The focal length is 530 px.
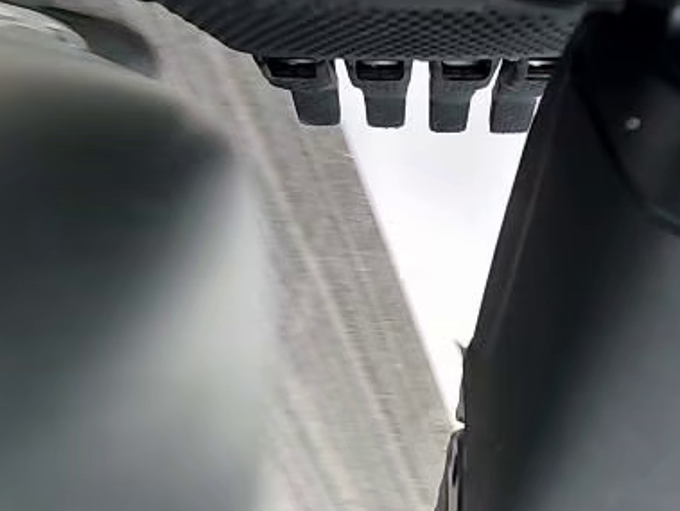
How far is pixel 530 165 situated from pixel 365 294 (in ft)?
2.158

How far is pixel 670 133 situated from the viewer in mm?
35

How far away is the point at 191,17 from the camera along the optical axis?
76mm

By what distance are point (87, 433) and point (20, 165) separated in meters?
0.048

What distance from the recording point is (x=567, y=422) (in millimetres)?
46

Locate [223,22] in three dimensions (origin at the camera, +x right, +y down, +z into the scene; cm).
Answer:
(-1.6, -3.3, 7.7)

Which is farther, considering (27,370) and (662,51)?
(27,370)

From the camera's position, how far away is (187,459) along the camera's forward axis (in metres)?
0.091

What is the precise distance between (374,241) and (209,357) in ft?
1.900

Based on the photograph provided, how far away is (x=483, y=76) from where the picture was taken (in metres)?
0.114

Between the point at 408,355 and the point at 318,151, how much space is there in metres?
0.313

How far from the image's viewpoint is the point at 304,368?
70.4 cm

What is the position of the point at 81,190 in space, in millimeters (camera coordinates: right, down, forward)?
(-42, -11, 98)

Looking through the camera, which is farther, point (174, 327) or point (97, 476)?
point (174, 327)

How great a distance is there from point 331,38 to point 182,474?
7.0 centimetres

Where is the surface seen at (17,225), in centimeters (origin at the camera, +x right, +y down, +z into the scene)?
(-5.1, -0.5, 9.6)

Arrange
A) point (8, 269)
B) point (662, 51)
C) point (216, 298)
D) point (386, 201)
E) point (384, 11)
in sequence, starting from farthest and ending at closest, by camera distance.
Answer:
point (386, 201) > point (216, 298) > point (8, 269) > point (384, 11) > point (662, 51)

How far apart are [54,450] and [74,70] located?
0.076m

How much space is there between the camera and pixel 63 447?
80 millimetres

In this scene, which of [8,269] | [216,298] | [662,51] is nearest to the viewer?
[662,51]

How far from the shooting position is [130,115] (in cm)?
12.1

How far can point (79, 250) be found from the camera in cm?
9.6
